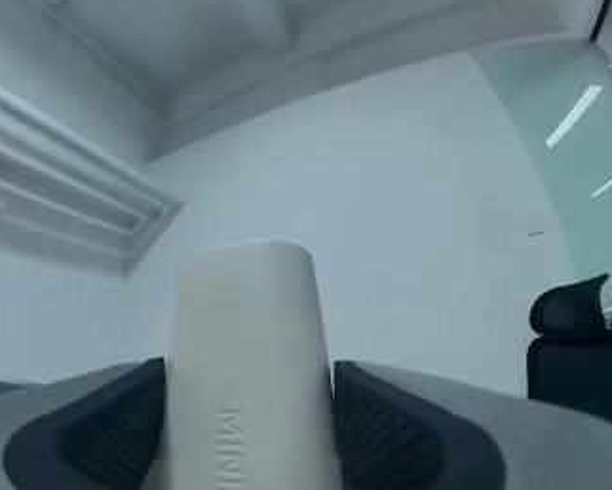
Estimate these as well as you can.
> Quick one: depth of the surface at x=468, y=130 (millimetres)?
1557mm from the camera.
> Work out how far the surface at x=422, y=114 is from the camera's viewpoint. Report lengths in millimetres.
1669mm, roughly.
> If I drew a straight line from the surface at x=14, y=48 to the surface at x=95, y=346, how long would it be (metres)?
Around 2.316m, point to point.
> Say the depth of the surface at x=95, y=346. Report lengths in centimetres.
Maybe 163.8cm.
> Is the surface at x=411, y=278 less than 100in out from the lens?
Yep.
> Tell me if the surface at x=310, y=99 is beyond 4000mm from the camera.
Nope.
